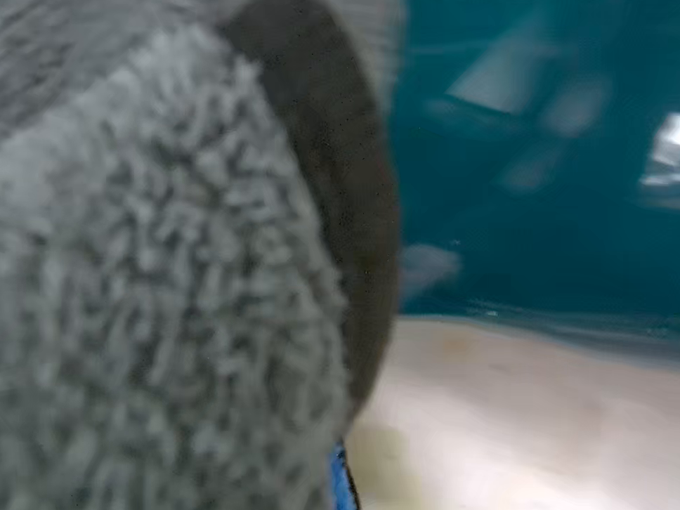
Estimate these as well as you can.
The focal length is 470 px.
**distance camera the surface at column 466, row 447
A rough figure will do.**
Looks like 16 centimeters.

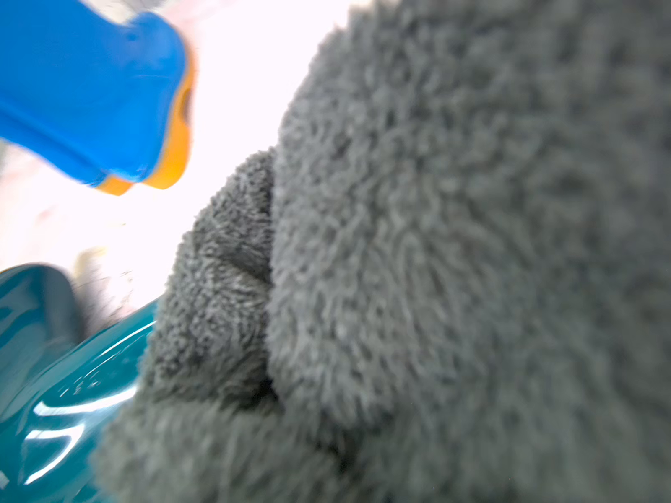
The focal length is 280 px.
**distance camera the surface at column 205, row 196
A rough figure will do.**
Looks like 31 centimeters.

